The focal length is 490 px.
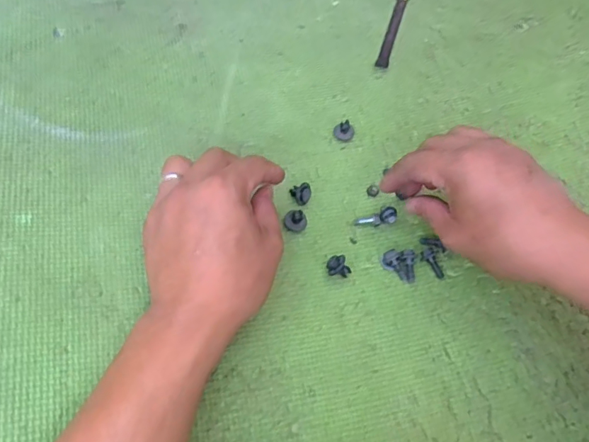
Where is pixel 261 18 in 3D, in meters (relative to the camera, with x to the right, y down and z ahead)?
(-0.037, -0.224, 0.542)

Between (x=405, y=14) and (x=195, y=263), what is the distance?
416 mm

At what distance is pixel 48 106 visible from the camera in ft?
1.341

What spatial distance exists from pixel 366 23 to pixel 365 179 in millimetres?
214

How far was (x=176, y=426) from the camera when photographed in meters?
0.267

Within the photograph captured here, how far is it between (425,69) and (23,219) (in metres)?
0.409

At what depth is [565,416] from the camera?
35.6 centimetres

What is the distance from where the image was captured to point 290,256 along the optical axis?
40.2cm

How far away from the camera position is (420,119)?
491 millimetres

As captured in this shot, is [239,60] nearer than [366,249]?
No

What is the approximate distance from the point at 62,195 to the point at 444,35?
1.411ft

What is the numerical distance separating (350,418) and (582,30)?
482 mm

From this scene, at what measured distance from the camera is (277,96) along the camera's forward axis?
0.487 meters

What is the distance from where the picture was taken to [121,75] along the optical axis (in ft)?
1.492

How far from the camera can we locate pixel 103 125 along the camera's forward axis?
0.419 m

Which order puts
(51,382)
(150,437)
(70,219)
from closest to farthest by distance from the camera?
(150,437) → (51,382) → (70,219)

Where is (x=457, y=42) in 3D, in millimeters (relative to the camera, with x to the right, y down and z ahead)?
(180, -197, 539)

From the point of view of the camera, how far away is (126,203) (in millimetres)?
388

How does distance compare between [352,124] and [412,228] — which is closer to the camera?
[412,228]

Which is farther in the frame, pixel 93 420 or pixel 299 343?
pixel 299 343

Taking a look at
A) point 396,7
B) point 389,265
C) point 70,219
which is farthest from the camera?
point 396,7

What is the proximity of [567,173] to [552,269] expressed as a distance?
7.33 inches

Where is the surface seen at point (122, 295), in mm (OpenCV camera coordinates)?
(-123, 53, 349)
